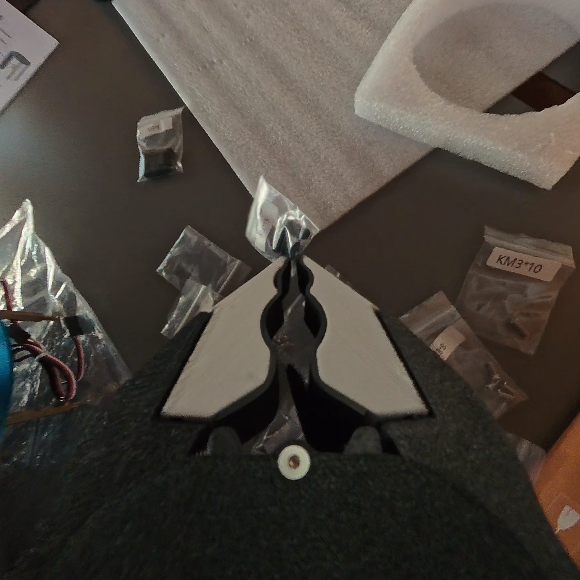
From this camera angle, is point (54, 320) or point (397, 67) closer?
point (397, 67)

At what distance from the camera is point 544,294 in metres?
0.134

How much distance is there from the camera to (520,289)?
0.137 meters

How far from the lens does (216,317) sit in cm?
9.4

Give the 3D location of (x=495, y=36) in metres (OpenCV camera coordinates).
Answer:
(0.125, -0.155, 0.162)

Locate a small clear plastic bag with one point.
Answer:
[281, 231]

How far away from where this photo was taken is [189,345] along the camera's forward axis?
0.083 metres

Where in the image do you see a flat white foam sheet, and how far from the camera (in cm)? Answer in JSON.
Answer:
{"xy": [271, 64], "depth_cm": 20.0}

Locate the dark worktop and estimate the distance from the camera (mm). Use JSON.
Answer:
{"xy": [75, 156], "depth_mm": 238}

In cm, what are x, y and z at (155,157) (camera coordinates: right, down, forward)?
(-10.3, -10.3, 21.3)

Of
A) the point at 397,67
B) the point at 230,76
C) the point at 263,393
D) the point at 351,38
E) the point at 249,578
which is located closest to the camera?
the point at 249,578

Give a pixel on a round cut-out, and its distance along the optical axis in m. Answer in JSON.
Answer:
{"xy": [495, 75], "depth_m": 0.159}

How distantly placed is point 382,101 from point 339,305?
13.4cm

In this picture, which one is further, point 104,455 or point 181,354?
point 181,354

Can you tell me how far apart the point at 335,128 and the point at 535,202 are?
0.402ft

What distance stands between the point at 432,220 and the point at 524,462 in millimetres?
123

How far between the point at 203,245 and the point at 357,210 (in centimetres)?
10.5

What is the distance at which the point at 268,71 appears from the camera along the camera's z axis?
0.200m

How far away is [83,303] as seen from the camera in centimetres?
20.1

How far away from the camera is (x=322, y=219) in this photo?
0.559 ft

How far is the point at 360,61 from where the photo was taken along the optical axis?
182 millimetres
